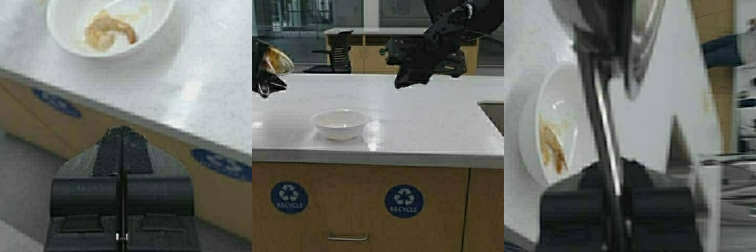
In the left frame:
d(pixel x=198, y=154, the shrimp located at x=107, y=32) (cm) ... 19.3
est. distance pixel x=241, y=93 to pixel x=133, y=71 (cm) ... 12.0
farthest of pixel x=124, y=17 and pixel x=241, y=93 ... pixel x=124, y=17
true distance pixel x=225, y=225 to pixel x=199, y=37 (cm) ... 72.8
